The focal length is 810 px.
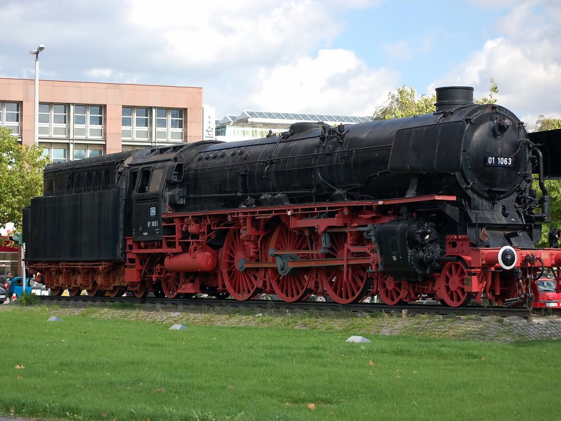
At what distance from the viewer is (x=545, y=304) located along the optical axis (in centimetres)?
1940

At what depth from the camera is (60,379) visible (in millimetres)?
11000

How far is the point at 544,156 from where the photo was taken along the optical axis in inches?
776

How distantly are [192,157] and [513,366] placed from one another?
15.4m

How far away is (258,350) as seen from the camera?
13.6 metres

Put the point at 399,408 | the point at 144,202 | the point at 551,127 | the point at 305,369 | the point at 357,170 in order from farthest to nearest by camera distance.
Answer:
the point at 551,127 → the point at 144,202 → the point at 357,170 → the point at 305,369 → the point at 399,408

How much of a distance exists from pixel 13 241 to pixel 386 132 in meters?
25.6

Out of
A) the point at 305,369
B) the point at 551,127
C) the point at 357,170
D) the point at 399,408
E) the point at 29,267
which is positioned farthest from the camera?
the point at 551,127

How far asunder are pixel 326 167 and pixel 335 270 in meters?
2.60

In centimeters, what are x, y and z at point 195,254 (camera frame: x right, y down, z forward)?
(-243, 124, 2300)

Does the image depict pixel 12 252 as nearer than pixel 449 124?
No

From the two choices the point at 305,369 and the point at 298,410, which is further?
the point at 305,369

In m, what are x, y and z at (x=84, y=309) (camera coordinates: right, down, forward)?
(-5.67, 2.87, 23.36)

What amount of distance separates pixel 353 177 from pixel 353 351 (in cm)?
704

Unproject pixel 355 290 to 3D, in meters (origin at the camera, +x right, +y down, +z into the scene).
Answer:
(1.84, 1.93, 19.70)

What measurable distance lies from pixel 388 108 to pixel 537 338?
35505 mm

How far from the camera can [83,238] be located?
26496mm

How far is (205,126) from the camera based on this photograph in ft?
209

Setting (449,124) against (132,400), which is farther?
(449,124)

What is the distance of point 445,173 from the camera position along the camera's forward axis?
691 inches

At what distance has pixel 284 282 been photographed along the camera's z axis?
71.0 feet

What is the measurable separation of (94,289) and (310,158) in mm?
10051

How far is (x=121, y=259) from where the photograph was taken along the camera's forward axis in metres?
25.1
